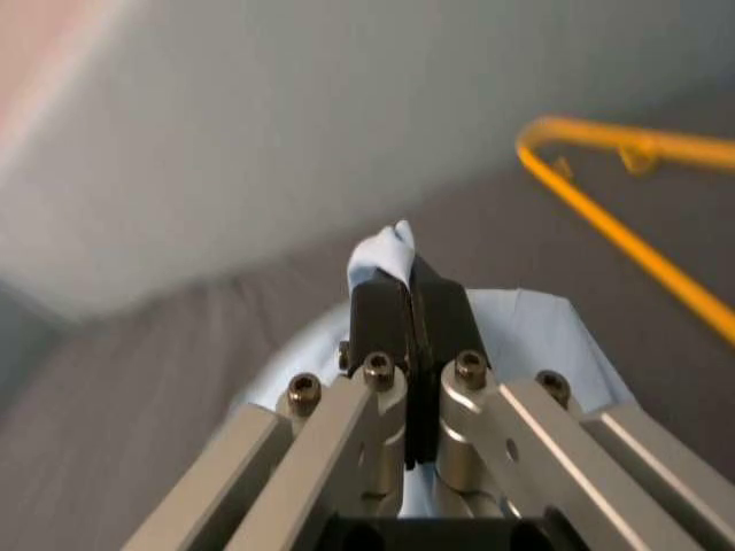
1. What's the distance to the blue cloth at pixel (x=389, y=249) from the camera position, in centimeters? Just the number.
14.2
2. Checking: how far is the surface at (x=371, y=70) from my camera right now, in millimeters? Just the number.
453
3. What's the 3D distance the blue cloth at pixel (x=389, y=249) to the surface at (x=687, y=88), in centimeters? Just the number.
41.3
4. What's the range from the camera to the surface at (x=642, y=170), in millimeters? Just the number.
316
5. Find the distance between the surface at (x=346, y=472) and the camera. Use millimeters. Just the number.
72
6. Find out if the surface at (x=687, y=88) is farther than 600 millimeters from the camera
no
